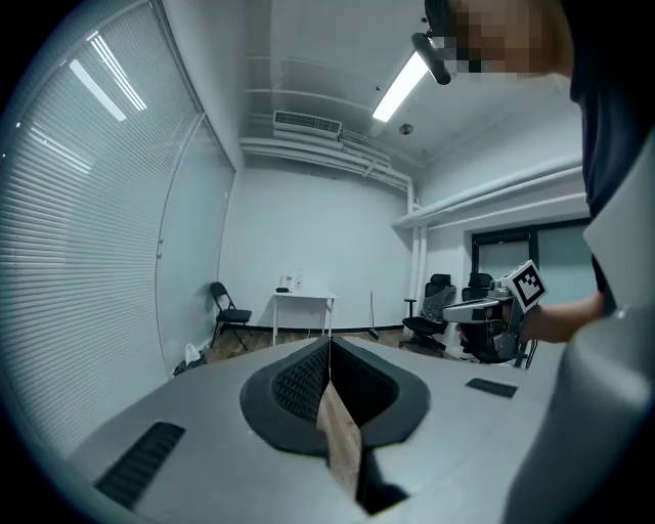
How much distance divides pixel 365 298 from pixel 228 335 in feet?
7.580

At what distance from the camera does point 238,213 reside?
2175mm

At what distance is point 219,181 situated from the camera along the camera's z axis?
1.577 m

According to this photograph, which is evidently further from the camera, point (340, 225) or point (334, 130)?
point (340, 225)

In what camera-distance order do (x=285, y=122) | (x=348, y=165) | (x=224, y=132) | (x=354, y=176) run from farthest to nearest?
(x=354, y=176) > (x=348, y=165) > (x=285, y=122) > (x=224, y=132)

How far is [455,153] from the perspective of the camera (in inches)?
69.56

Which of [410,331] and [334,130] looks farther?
[410,331]

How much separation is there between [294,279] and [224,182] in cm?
173.2

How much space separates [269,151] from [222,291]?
2142 mm

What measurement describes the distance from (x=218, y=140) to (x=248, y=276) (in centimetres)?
186.1

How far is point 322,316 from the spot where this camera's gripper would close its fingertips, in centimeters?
254.5

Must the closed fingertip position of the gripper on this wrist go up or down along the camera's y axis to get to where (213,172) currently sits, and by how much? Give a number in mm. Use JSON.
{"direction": "up", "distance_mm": 1055}

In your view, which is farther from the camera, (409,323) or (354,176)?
(354,176)

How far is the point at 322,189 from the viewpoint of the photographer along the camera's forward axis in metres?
2.549

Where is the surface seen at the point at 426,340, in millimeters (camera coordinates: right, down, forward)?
(1521, 1262, 2006)

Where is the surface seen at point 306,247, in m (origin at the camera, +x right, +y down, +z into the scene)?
(-0.352, -0.198, 2.441)

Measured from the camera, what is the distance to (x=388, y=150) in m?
2.217

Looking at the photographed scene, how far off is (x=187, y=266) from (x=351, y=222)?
2409mm

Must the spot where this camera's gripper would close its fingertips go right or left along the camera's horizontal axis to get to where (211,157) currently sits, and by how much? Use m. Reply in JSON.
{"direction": "left", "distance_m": 1.285}

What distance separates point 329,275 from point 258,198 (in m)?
1.719

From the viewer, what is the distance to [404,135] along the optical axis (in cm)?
207.0

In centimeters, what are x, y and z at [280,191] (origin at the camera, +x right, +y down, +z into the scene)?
(-78.7, -112.0, 237.1)

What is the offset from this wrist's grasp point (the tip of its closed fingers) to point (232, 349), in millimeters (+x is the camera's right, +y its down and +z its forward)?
(-1194, 1066, 1463)

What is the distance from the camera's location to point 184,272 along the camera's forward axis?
1154mm

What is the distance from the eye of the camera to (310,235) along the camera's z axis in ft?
8.082

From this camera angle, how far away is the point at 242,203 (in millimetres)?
2195

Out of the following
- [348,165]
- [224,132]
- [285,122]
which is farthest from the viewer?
[348,165]
